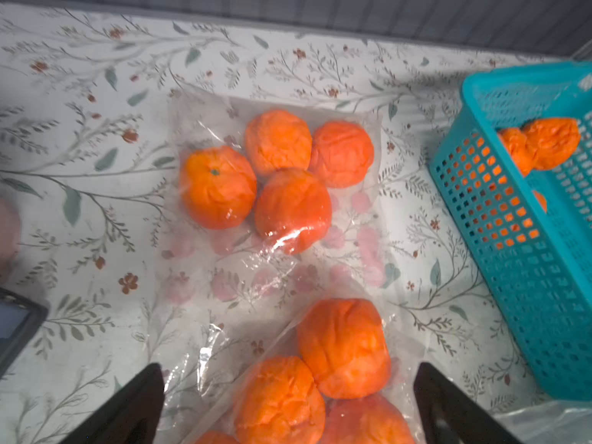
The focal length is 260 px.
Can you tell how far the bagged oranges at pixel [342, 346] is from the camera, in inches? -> 6.9 in
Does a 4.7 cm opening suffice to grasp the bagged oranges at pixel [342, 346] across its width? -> no
